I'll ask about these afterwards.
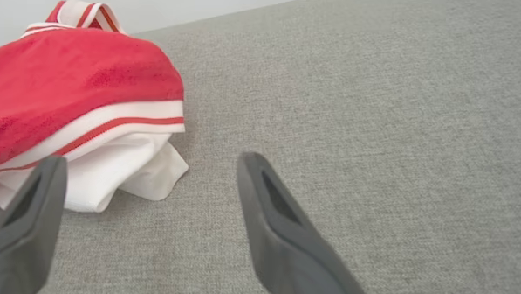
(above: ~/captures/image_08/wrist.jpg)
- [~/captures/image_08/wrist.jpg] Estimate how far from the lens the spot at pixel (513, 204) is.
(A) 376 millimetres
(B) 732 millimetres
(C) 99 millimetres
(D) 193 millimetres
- D
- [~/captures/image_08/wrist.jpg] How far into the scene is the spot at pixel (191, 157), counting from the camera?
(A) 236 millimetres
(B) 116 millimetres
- A
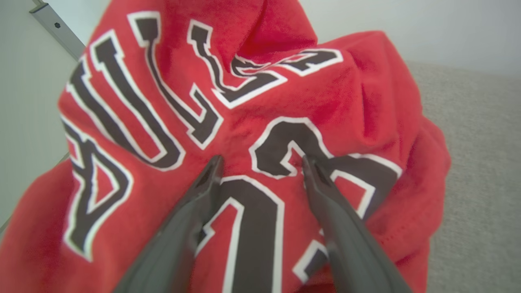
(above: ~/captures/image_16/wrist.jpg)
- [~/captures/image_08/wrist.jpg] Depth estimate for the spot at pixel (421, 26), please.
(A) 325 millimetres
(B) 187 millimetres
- A
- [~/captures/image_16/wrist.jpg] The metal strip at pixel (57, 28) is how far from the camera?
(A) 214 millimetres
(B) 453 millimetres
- B
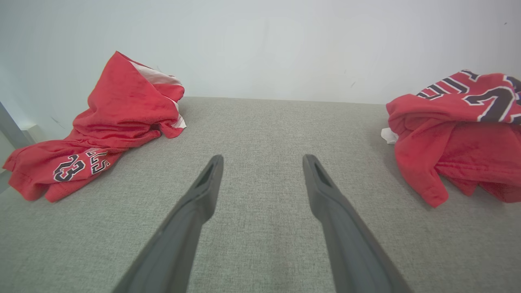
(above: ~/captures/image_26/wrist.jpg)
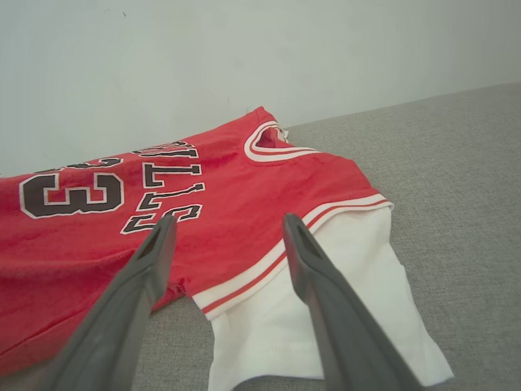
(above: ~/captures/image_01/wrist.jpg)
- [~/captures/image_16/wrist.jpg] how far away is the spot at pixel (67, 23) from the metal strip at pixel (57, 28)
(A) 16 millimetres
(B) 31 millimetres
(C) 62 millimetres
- B
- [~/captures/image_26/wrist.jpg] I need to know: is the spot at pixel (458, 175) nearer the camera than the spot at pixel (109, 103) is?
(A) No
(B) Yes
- B
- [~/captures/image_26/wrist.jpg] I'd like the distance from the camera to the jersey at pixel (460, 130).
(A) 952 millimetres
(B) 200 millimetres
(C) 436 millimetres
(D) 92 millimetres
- B
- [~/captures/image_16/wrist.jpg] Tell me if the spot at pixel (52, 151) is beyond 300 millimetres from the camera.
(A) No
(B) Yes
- B
